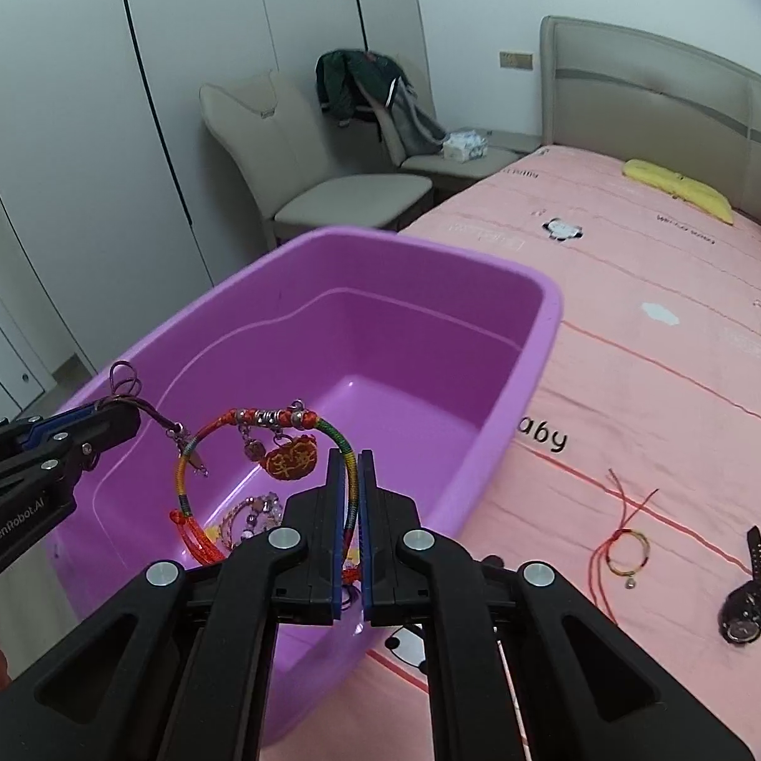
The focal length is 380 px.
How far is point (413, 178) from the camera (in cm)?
108.6
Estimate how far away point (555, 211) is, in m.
0.762
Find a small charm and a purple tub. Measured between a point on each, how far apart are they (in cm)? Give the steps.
Small charm: pixel (291, 461), depth ≈ 13.3 cm
Purple tub: pixel (420, 345), depth ≈ 37.5 cm
Difference across the image ≈ 10.9 cm
Depth difference = 37.5 - 13.3 = 24.2 cm
Straight-line distance = √(difference across the image² + depth difference²) = √(10.9² + 24.2²) = 26.5 cm
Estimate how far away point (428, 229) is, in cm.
73.3
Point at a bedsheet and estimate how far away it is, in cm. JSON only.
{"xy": [673, 413], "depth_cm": 34.8}
